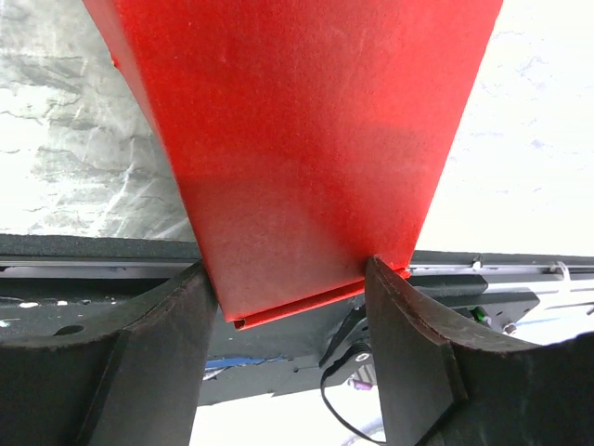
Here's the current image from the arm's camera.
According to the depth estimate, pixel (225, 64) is 0.073 meters from the camera.
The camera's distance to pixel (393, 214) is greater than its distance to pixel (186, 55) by 0.059 meters.
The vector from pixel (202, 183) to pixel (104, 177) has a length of 0.039 meters.
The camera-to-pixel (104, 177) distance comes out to 0.110 meters.
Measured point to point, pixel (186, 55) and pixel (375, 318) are 0.087 meters apart.
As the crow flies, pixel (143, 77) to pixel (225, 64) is 0.016 meters.
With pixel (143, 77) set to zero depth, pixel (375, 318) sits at 0.042 meters.
